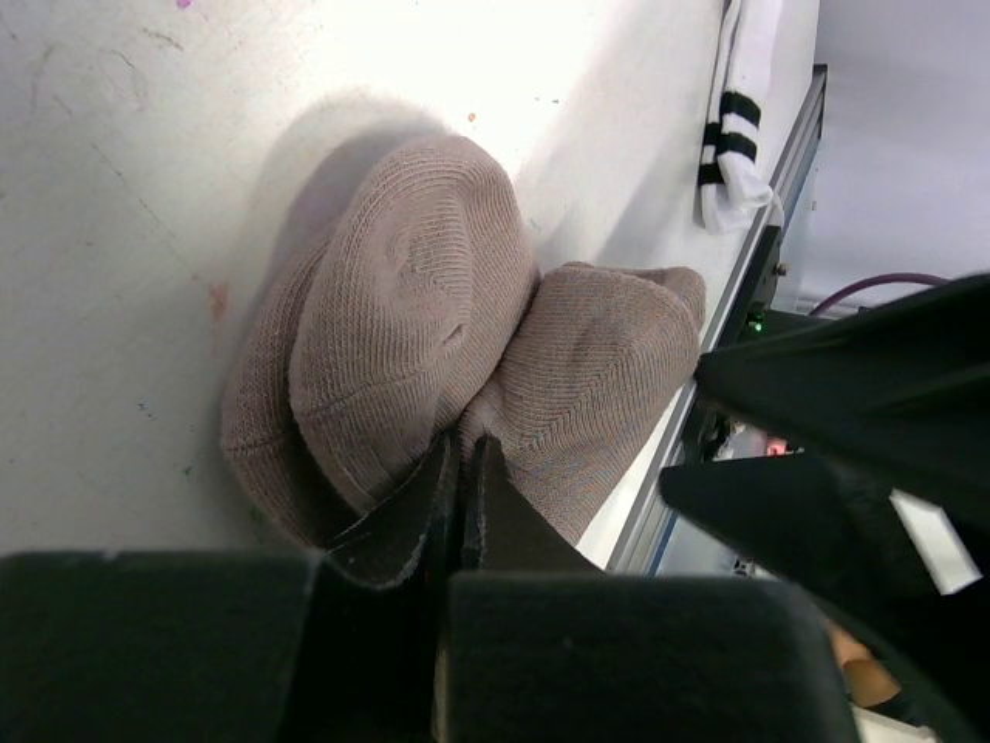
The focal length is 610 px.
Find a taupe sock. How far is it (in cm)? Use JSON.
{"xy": [604, 349], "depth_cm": 13.9}
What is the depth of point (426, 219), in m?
0.11
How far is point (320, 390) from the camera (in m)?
0.10
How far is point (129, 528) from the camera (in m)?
0.09
